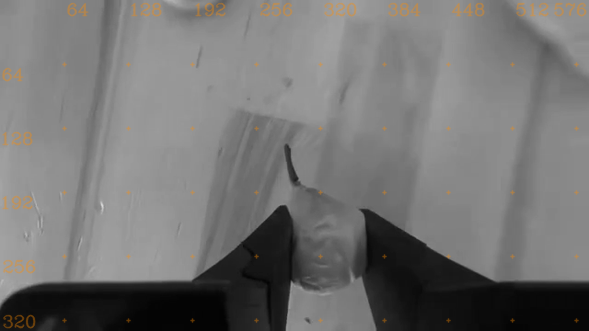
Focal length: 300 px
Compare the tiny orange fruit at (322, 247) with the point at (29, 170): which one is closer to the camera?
The closer one is the tiny orange fruit at (322, 247).
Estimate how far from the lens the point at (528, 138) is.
5.2 inches from the camera.
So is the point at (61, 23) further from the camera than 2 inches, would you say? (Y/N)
Y.
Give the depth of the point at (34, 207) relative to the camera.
5.0 inches from the camera.
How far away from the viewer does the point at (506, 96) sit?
That's 5.1 inches.
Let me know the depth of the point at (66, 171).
About 5.0 inches from the camera.
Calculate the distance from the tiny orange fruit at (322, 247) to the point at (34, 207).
They're about 5.0 inches apart.
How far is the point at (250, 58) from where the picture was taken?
Around 5.0 inches.
